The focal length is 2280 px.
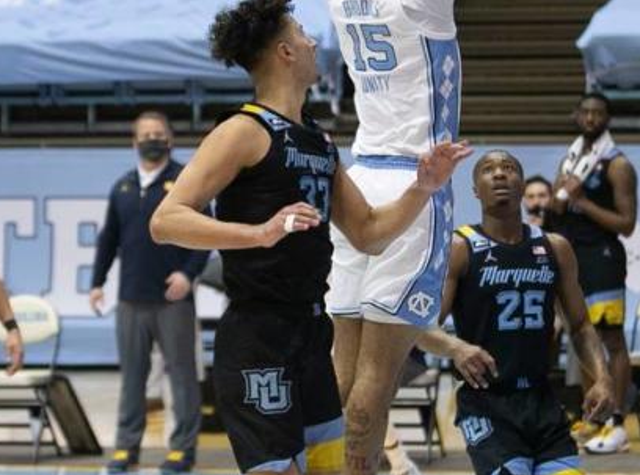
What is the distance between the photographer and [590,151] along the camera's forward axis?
47.2ft

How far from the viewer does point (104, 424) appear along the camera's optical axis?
16.2 metres

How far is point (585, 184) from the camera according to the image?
47.0ft

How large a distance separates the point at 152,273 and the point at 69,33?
4551mm

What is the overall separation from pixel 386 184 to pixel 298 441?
3.67ft

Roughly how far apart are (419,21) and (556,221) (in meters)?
7.22

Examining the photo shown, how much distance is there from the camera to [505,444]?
7.98 meters

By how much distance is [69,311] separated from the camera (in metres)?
17.3

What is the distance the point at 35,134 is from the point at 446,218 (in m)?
11.7

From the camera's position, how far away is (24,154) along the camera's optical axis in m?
17.6

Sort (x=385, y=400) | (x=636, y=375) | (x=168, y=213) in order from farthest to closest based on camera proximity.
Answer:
(x=636, y=375)
(x=385, y=400)
(x=168, y=213)

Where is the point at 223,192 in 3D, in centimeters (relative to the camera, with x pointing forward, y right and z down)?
(663, -28, -13)

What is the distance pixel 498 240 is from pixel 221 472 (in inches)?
232

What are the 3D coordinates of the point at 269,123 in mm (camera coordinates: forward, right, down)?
(6640, -149, -334)

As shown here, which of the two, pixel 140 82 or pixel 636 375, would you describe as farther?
pixel 140 82

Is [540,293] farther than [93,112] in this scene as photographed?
No

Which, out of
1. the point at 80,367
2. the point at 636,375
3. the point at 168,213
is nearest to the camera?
the point at 168,213

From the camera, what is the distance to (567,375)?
15448 mm

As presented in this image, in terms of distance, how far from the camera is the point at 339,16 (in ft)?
24.7

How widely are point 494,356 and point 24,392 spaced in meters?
8.39

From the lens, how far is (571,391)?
1470cm

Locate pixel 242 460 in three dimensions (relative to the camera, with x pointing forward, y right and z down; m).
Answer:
(6.66, -0.23, 0.65)
